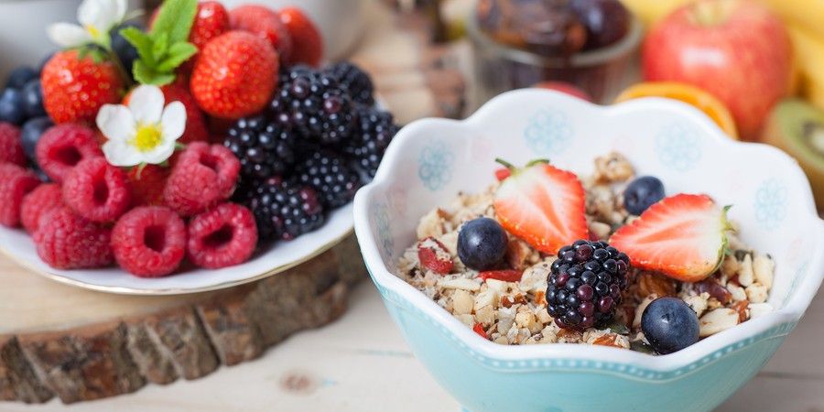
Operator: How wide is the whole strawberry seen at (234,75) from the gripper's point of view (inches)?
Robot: My estimate is 1.3 in.
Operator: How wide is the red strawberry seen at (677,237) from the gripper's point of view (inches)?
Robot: My estimate is 1.0 in.
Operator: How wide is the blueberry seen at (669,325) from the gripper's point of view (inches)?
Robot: My estimate is 0.7 in.
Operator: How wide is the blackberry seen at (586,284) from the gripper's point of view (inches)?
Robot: My estimate is 0.9 in.
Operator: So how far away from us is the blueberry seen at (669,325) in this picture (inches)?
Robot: Roughly 14.5 in from the viewpoint.
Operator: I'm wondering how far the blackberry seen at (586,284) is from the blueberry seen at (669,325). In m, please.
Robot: My estimate is 0.028 m.
